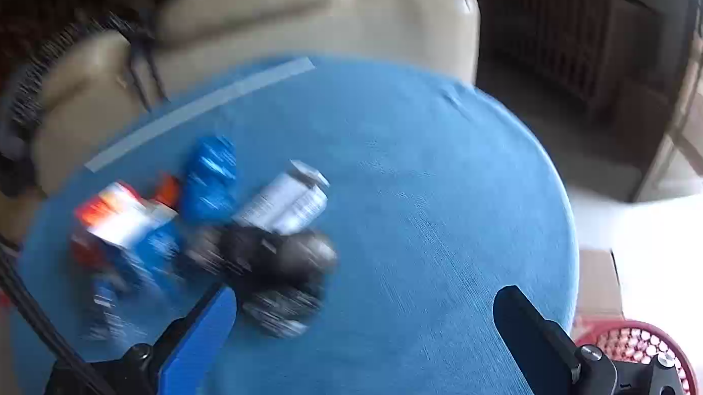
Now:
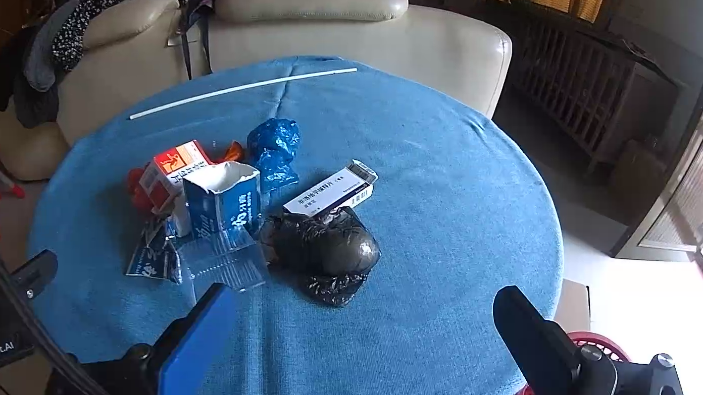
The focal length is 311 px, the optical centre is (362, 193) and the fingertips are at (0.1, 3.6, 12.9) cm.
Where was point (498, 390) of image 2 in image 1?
out of view
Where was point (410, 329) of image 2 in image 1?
[376, 372]
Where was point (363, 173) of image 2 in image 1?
[304, 177]
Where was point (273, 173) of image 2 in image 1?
[210, 201]
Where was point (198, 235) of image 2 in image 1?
[135, 288]
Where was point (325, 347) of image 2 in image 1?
out of view
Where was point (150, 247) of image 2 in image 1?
[97, 305]
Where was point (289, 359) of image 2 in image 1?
out of view
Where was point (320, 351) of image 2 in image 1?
out of view
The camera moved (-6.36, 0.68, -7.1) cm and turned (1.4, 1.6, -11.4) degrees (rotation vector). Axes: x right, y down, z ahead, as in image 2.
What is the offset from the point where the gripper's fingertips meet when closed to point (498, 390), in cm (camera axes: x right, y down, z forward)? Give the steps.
In image 1: out of view, so can't triangulate
Estimated depth ≈ 21.0 cm
Right of the camera ≈ 11.8 cm
Down from the camera ≈ 17.1 cm
From the fingertips = (right, down, depth) - fingertips = (11.8, 17.1, 21.0) - (0.1, 3.6, 12.9) = (11.7, 13.5, 8.1) cm
Between the fingers? no
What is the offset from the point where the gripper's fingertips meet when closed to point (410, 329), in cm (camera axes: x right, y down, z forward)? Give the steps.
In image 1: (376, 372)
Lens distortion: too large to triangulate
Estimated depth ≈ 25.7 cm
Right of the camera ≈ 4.4 cm
Down from the camera ≈ 12.2 cm
From the fingertips = (right, down, depth) - fingertips = (4.4, 12.2, 25.7) - (0.1, 3.6, 12.9) = (4.3, 8.6, 12.8) cm
Between the fingers? no
